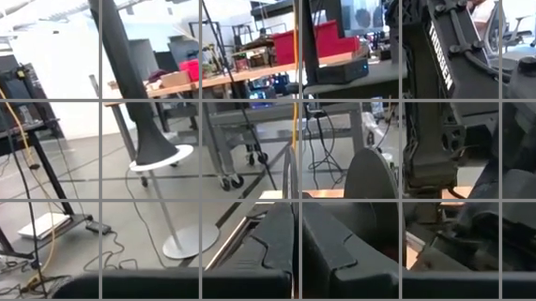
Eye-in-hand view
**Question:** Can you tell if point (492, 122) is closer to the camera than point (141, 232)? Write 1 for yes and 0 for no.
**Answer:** 1

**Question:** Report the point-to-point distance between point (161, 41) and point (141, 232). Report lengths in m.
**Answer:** 3.79 m

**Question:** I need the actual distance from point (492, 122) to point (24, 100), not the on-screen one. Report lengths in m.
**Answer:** 2.62 m

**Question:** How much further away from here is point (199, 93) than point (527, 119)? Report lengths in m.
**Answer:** 2.24 m

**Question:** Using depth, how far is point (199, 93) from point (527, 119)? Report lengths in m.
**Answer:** 2.40 m

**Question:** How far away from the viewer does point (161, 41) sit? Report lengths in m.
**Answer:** 5.09 m

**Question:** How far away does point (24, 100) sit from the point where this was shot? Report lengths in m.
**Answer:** 2.07 m

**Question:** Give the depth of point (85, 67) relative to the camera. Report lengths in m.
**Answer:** 5.08 m

